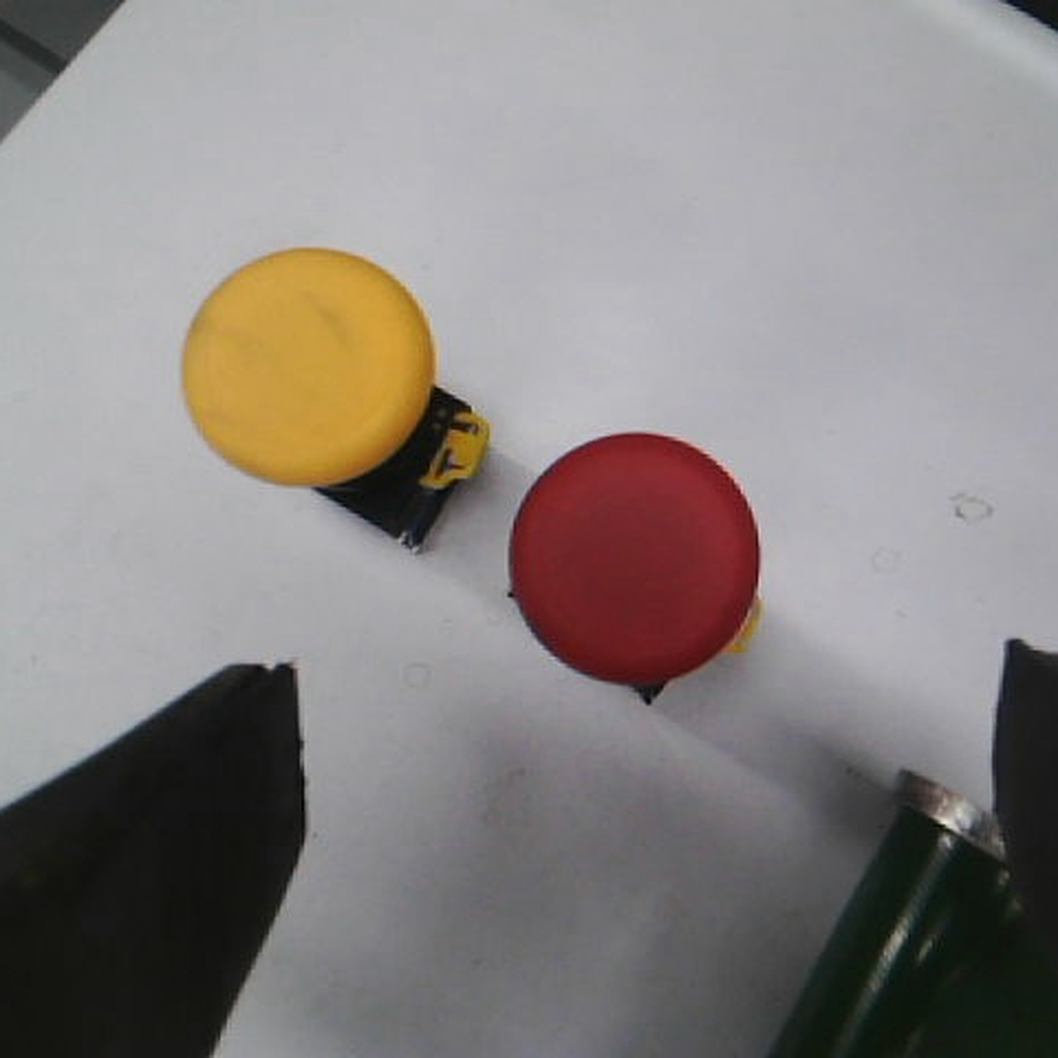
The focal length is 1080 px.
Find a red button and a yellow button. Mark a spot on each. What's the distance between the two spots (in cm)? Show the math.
Red button: pixel (633, 549), depth ≈ 16.2 cm
Yellow button: pixel (309, 351), depth ≈ 16.7 cm
Gap across the image ≈ 5.8 cm
Depth gap = 16.7 − 16.2 = 0.5 cm
Straight-line distance = √(gap across the image² + depth gap²) = √(5.8² + 0.5²) = 5.8 cm
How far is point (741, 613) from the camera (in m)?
0.163
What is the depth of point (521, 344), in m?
0.246
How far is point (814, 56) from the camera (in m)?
0.267
